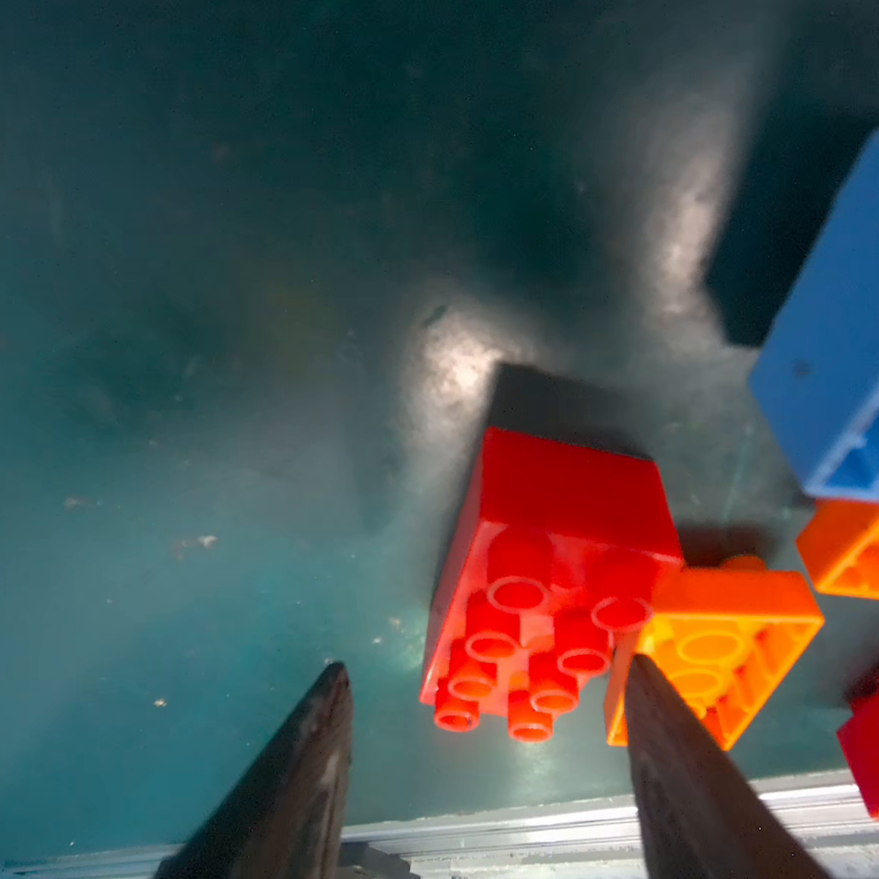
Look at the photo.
In this image, the small red plastic brick at (565, 551) sits on the gripper's right.
In the end effector frame, the vertical misalignment between the approach axis and the small red plastic brick at (565, 551) is 1.5in up.
The picture puts the small red plastic brick at (565, 551) at a depth of 3.0in.
